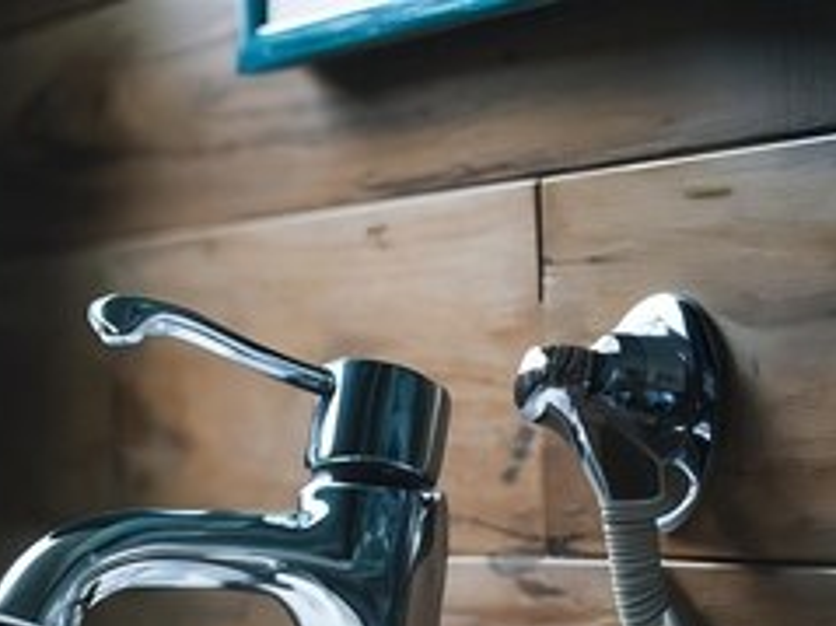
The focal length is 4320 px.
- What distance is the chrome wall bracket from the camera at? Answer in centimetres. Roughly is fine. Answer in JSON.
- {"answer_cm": 118}
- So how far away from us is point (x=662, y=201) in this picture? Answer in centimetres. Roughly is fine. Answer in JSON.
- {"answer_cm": 118}
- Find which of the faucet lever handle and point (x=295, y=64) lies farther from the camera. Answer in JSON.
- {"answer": "point (x=295, y=64)"}
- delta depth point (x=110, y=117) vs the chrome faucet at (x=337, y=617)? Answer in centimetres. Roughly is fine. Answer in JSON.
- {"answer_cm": 32}
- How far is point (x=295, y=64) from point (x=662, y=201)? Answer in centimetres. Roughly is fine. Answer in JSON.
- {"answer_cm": 19}
